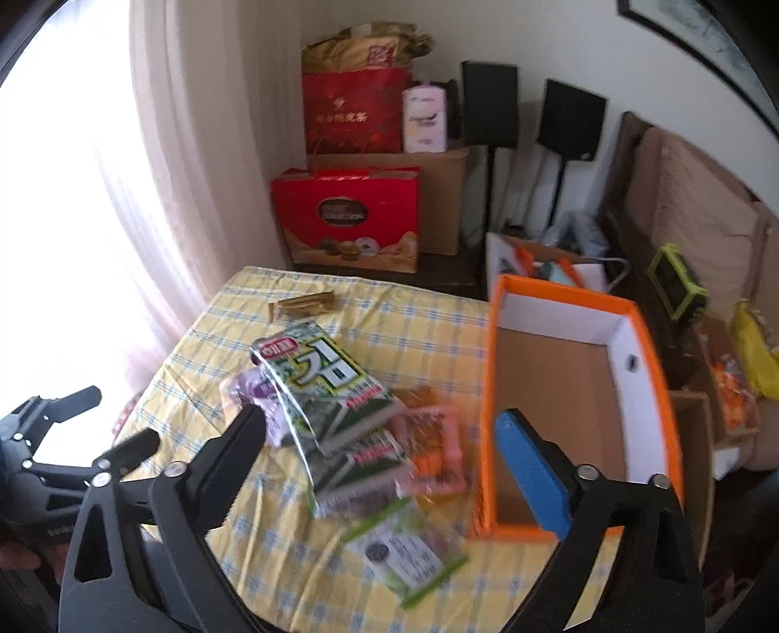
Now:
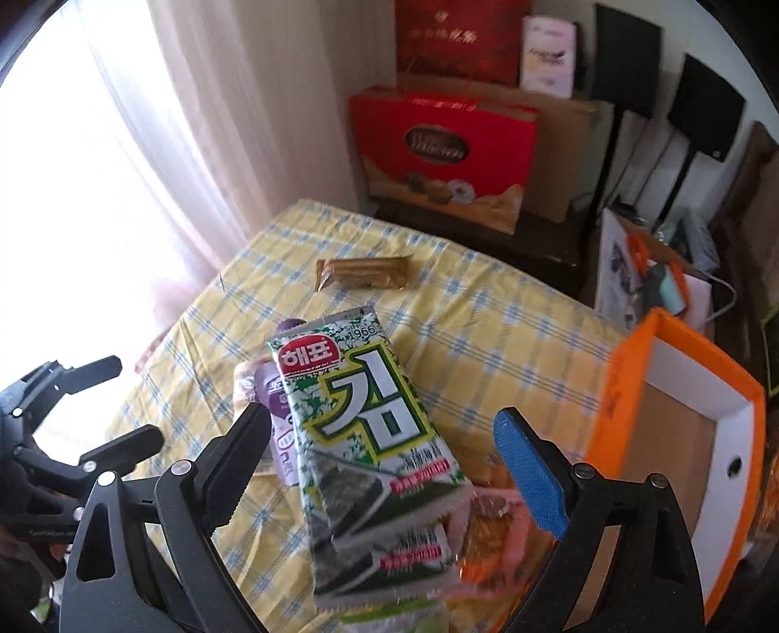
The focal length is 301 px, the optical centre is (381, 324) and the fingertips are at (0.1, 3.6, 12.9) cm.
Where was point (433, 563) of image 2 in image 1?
[391, 455]
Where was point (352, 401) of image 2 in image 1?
[312, 366]
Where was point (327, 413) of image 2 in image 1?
[298, 374]
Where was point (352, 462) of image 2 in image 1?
[319, 396]
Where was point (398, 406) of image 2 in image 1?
[341, 364]
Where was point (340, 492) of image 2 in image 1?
[315, 413]
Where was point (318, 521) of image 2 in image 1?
[306, 439]
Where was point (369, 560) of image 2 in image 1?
[345, 458]
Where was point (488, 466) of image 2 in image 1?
[411, 396]
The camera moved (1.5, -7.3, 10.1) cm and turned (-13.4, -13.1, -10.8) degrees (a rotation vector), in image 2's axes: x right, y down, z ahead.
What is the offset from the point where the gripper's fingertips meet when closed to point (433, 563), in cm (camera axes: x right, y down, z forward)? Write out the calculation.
Match in image 1: (391, 455)
Lens distortion: too large to triangulate
Estimated depth ≈ 11.8 cm
Right of the camera ≈ 2.7 cm
Down from the camera ≈ 12.4 cm
Offset = (right, down, depth) - fingertips = (2.7, 12.4, 11.8) - (0.1, 3.6, 12.9) = (2.6, 8.8, -1.1) cm
Between the fingers? no
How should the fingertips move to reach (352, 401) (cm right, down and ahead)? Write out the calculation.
Match in image 1: (312, 366)
Lens distortion: small
Without the rotation = (312, 366) rotated by (13.4, 13.1, 10.8) degrees = (382, 288)
Shift in y = 288 - 401 = -113 px
Pixels from centre = 288 - 324 = -36 px
Depth = (focal length × move down - pixels from centre × move ahead) / shift = (301 × (-7.3) - (-36) × 10.1) / (-113) = (-2197.3 - (-363.6)) / (-113) = -1833.7 / (-113) = 16.2 cm
Right of the camera = (x - centre x) × depth / focal length = (352 - 381) × 16.2 / 301 = -1.6 cm
Down from the camera = (y - centre y) × depth / focal length = (401 - 324) × 16.2 / 301 = 4.1 cm
Offset = (right, down, depth) - fingertips = (-1.6, 4.1, 16.2) - (0.1, 3.6, 12.9) = (-1.7, 0.5, 3.3) cm
Between the fingers? no
